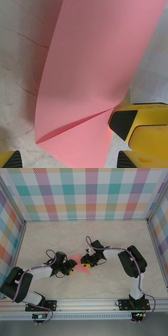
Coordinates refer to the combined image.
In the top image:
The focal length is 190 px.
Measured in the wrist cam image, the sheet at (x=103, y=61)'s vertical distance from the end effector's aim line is 1.4 in up.
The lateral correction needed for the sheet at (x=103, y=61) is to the right.
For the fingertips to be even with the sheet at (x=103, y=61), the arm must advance 1.8 in.
